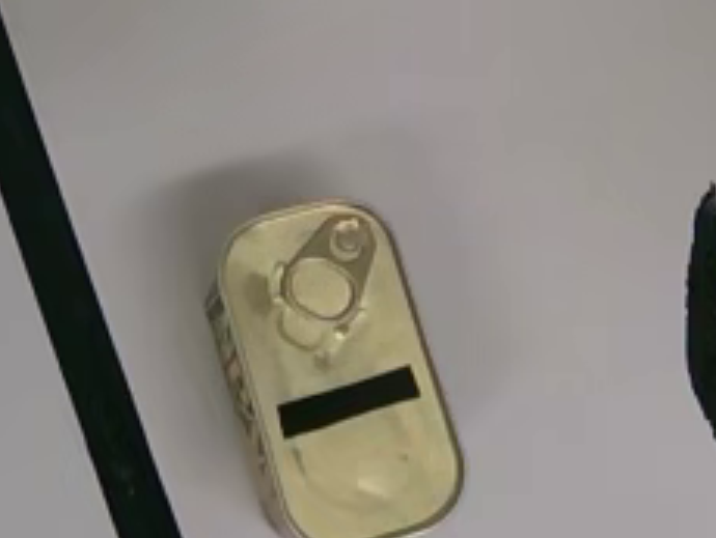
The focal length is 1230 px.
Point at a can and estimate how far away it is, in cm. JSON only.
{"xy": [319, 340], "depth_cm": 36.2}
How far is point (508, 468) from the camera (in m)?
0.41
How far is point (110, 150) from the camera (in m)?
0.41
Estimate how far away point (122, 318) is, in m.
0.40
